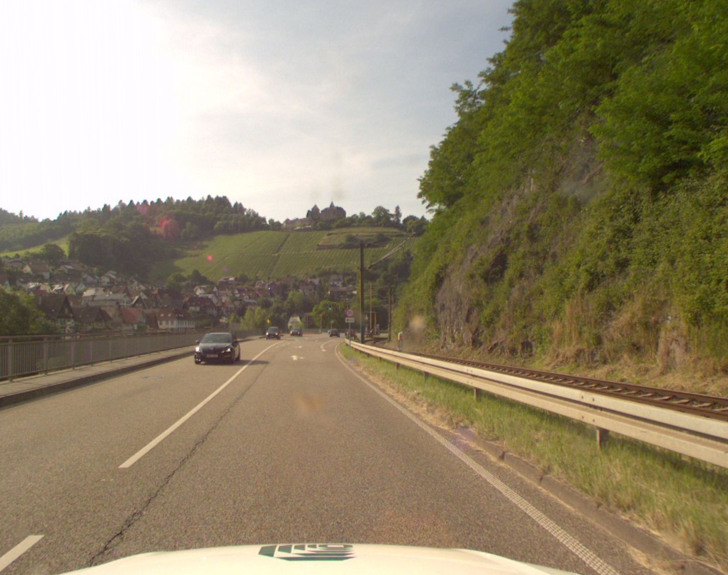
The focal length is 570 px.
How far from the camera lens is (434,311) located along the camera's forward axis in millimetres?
48170

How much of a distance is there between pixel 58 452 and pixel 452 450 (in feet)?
16.6

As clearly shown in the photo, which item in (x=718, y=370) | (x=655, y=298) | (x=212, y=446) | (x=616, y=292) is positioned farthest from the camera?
(x=616, y=292)

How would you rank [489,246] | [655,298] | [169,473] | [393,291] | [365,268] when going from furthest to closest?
[393,291], [365,268], [489,246], [655,298], [169,473]

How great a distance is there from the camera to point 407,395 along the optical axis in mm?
12292

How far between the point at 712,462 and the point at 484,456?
2.91 metres

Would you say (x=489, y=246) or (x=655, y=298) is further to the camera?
(x=489, y=246)

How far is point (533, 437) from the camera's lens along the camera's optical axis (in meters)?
6.56

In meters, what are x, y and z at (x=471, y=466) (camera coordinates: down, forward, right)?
(1.93, 6.29, 1.13)

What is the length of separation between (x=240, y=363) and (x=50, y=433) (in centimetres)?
1747

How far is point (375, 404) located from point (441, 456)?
4873 mm

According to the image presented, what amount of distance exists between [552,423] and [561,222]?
2283 centimetres

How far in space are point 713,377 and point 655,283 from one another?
3.78 metres

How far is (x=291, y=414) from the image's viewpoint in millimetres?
10237

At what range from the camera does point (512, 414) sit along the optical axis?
7884 millimetres

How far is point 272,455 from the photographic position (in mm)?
6872

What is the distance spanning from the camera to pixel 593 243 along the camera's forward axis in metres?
24.0

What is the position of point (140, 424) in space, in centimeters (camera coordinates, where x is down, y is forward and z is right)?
(227, 914, -378)

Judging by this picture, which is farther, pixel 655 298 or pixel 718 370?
pixel 655 298

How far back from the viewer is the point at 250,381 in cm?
1714

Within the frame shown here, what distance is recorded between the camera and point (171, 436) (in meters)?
8.05

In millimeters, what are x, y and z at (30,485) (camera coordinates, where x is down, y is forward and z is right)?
(1969, 5318, -3370)

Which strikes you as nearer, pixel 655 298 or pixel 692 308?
pixel 692 308
